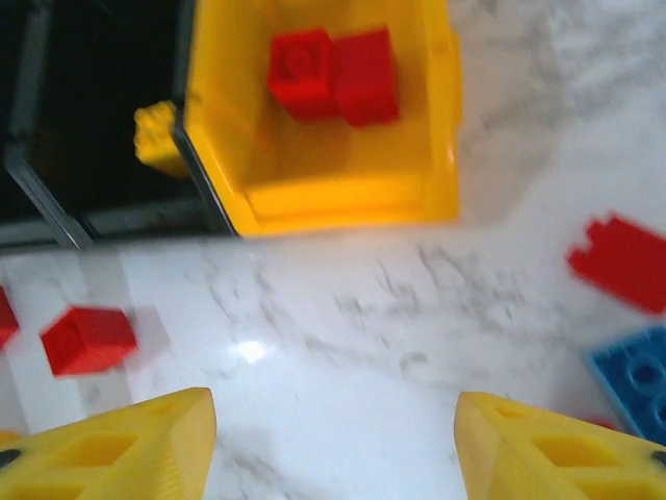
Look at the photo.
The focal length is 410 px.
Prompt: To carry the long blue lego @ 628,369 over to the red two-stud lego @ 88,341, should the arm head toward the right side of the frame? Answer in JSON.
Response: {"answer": "no"}

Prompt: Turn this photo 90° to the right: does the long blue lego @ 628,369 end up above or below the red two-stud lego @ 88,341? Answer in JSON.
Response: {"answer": "below"}

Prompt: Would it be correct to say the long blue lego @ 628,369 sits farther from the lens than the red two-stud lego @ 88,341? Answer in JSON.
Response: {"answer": "no"}

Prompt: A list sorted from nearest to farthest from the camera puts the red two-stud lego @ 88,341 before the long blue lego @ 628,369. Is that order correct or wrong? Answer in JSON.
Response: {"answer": "wrong"}

